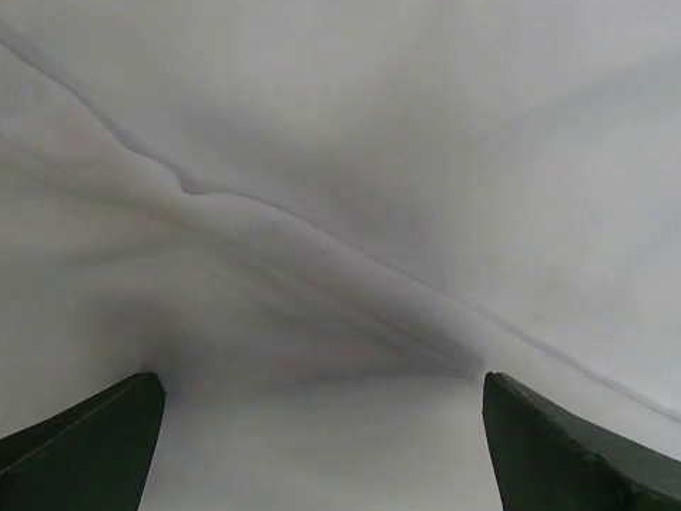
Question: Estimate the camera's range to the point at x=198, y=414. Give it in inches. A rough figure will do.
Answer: ~6 inches

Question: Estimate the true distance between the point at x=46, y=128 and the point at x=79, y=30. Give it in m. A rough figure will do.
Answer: ~0.02 metres

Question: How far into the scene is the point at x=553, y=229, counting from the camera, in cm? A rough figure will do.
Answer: ~15 centimetres

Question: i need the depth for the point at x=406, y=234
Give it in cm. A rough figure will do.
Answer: ~15 centimetres

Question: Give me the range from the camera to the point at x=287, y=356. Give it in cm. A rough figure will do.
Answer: ~15 centimetres

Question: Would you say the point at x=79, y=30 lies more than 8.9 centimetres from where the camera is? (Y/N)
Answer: Y

